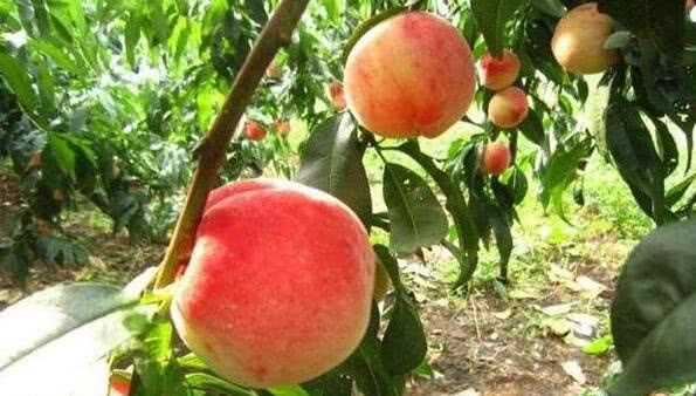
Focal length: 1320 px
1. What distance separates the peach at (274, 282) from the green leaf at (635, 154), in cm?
Straight line: 42.1 cm.
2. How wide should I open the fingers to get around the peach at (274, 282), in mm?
Something like 78 mm.
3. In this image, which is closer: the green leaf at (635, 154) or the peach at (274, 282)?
The peach is closer.
